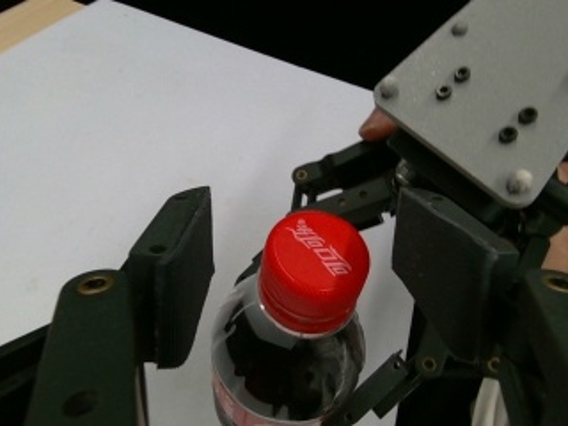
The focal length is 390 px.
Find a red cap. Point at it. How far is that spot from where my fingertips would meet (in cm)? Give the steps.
Where the fingertips would meet: pixel (311, 238), depth ≈ 11.4 cm
Red cap: pixel (316, 258), depth ≈ 11.7 cm
Ahead = object depth − fingertip depth = 11.7 − 11.4 = 0.3 cm
Right of the fingertips ≈ 0.2 cm
Down from the fingertips ≈ 0.6 cm
Straight-line distance = √(ahead² + right² + down²) = √(0.3² + 0.2² + 0.6²) = 0.7 cm
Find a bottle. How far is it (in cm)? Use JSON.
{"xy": [288, 343], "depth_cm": 13.3}
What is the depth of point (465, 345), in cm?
7.8
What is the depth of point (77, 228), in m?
0.310
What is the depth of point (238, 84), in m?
0.456
